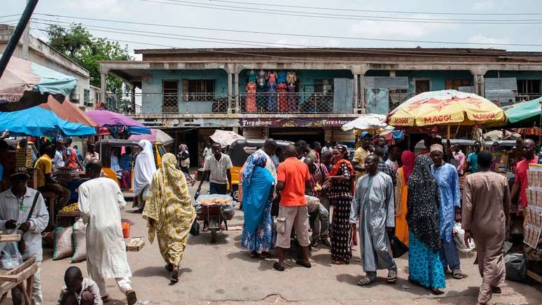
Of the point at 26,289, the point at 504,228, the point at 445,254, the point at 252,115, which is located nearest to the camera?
the point at 26,289

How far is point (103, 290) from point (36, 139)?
10.0 metres

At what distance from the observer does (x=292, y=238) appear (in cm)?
686

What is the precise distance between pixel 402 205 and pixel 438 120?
54.2 inches

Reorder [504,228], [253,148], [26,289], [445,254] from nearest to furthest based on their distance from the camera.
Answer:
1. [26,289]
2. [504,228]
3. [445,254]
4. [253,148]

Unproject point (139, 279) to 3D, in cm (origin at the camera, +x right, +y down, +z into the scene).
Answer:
(-171, 165, 552)

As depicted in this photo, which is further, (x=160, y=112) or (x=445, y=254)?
(x=160, y=112)

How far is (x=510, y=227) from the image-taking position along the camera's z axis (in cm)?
661

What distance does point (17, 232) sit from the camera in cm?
432

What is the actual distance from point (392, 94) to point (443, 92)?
15854mm

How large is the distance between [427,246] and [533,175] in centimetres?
155

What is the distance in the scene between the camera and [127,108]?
22.6 metres

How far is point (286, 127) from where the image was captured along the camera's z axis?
22.5 m

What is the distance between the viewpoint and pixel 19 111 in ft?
21.5

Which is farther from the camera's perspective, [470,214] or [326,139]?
[326,139]

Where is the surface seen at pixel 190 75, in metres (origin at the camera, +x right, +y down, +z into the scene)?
(-4.30, -4.13, 22.69)

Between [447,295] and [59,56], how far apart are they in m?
23.3

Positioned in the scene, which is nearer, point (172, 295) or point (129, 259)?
point (172, 295)

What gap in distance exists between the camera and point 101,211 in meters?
4.55

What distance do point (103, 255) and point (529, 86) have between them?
25305mm

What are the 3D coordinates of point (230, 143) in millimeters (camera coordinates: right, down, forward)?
(-1434, -319, 14805)

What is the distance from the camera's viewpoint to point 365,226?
5.30 meters

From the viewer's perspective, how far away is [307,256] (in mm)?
6027
